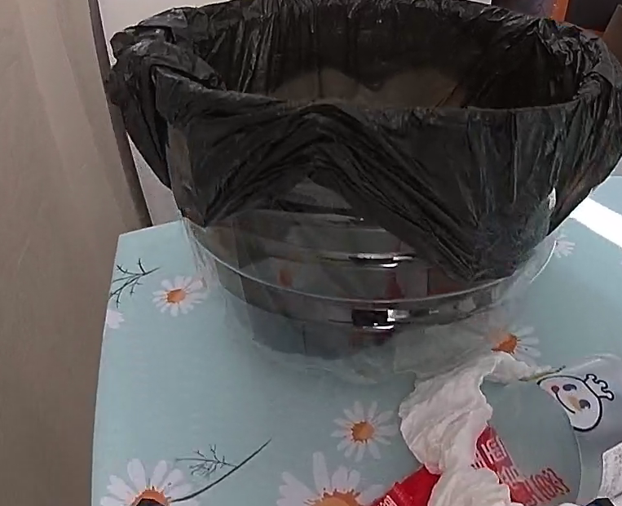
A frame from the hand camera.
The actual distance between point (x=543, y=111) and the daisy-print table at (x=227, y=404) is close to 9 in.
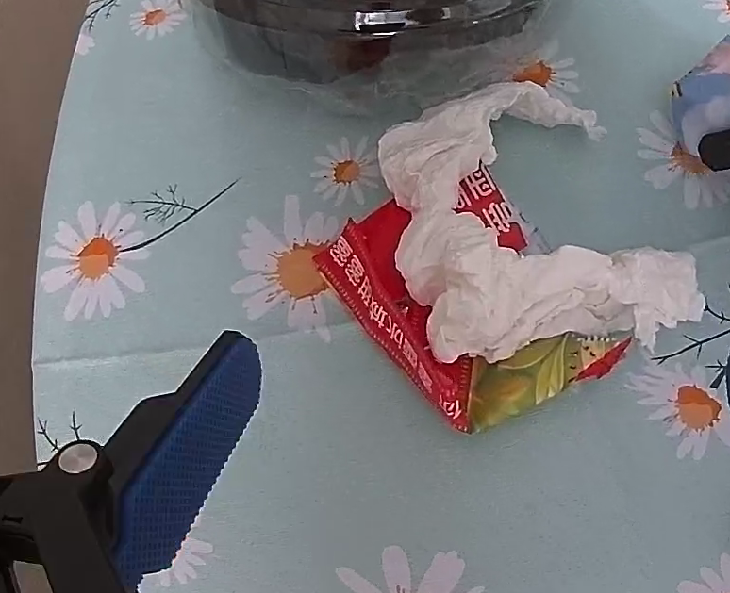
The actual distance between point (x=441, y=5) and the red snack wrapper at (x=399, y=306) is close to 5 in.
